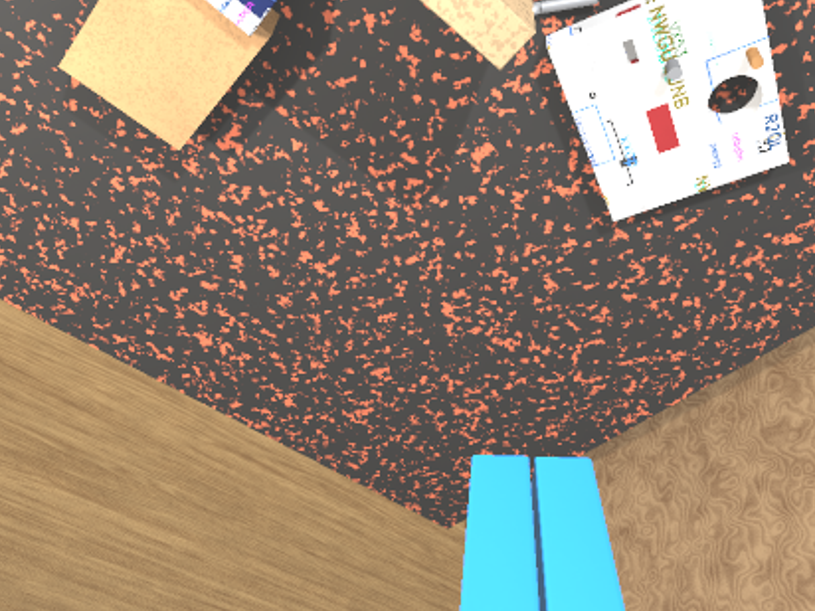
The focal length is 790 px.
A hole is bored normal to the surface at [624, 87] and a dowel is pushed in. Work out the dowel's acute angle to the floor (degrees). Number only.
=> 90
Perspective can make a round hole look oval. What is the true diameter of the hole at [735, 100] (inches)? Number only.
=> 1.2
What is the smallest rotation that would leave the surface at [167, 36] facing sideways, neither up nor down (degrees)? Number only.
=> 90
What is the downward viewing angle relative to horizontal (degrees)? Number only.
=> 47
